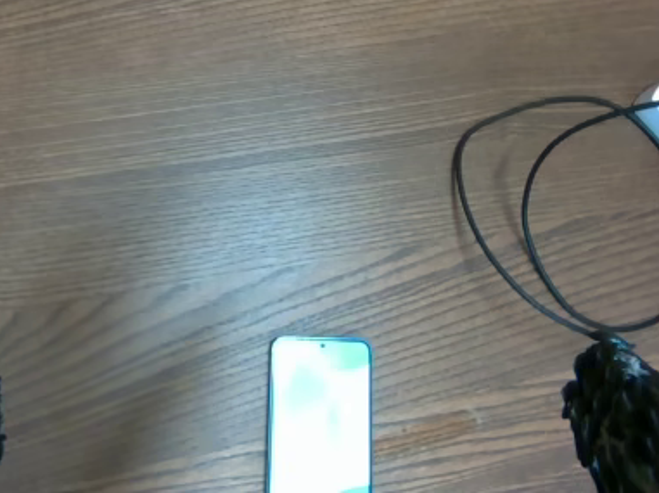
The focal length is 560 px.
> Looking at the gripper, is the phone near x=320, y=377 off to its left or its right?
right
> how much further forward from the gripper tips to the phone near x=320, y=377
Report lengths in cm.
approximately 23.6 cm
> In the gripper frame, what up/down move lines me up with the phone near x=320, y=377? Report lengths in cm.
23.7 cm down
